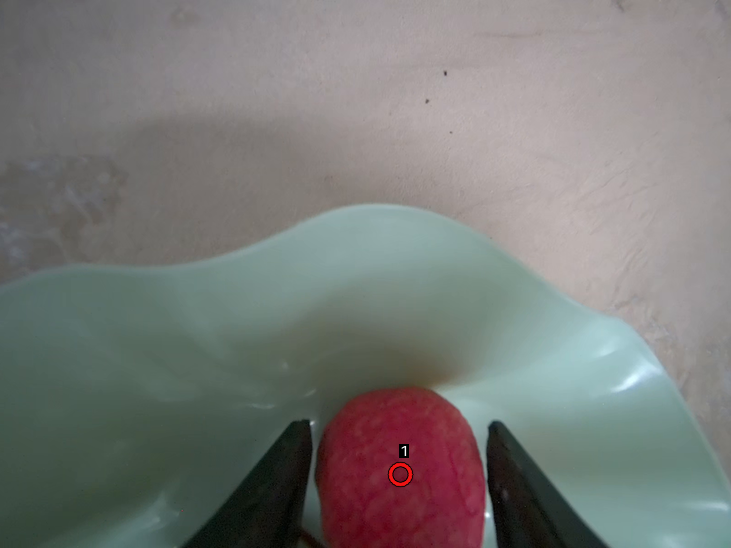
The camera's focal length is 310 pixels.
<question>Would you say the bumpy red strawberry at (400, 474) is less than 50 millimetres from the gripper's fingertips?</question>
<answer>Yes</answer>
